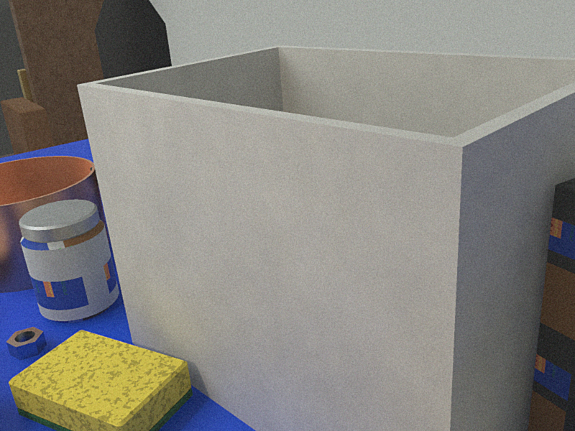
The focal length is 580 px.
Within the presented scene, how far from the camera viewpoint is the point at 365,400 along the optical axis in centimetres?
29.5

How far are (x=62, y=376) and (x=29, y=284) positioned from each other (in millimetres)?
220

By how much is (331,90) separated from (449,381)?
30.6cm

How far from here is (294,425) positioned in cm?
35.2

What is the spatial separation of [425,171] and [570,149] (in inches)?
4.30

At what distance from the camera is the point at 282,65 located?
1.730 ft

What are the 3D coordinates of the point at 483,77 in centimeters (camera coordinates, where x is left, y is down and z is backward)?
(-13.4, -9.5, -39.5)

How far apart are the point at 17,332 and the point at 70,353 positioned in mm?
95

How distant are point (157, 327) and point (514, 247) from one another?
11.22 inches

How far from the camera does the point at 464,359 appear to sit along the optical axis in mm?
253

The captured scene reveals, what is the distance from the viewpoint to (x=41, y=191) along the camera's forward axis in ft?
2.377

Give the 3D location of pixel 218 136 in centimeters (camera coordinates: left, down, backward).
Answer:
(3.7, -4.2, -31.0)

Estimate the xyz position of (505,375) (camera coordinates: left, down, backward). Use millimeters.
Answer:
(-111, 82, -295)

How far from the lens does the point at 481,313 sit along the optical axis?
25.5cm

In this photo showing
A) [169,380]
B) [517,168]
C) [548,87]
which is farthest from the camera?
[169,380]

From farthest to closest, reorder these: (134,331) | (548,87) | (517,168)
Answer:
(134,331) > (548,87) > (517,168)

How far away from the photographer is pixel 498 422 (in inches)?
11.95

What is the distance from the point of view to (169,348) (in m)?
0.444

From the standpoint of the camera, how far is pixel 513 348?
0.294 meters

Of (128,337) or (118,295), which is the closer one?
(128,337)

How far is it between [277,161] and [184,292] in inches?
6.05

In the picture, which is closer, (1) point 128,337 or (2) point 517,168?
(2) point 517,168

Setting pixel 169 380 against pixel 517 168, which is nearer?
pixel 517 168
